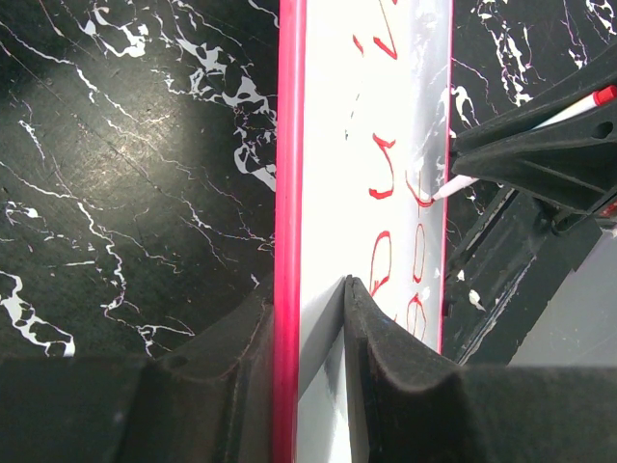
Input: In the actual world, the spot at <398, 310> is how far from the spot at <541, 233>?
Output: Approximately 312 mm
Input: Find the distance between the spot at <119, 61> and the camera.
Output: Approximately 289 mm
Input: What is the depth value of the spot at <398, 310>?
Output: Approximately 216 mm
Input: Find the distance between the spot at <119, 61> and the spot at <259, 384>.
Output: Approximately 278 mm
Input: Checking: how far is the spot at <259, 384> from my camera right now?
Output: Approximately 89 mm
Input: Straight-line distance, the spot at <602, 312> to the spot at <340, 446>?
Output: Approximately 491 mm
